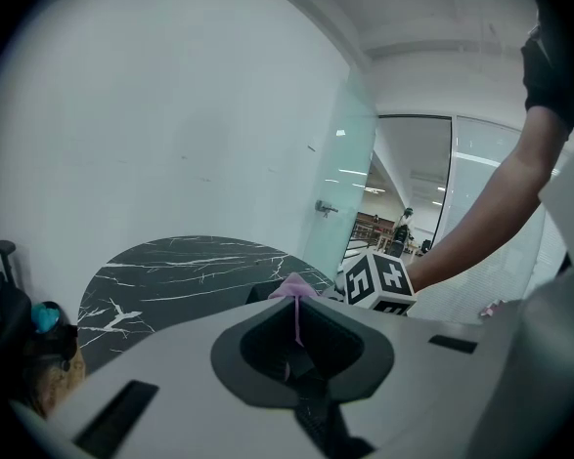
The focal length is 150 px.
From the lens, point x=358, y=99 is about one hundred fourteen centimetres away.
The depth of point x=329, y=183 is one hundred twenty-four centimetres.
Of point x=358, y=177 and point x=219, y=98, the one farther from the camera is point x=358, y=177.
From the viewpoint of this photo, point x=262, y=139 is seventy-seven centimetres away.
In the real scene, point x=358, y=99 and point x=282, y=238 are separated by one hundred sixty-four centimetres, point to point.
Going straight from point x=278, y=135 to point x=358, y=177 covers one hundred thirteen centimetres.
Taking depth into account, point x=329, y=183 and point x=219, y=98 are one hundred two centimetres apart.
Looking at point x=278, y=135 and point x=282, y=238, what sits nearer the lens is point x=278, y=135.
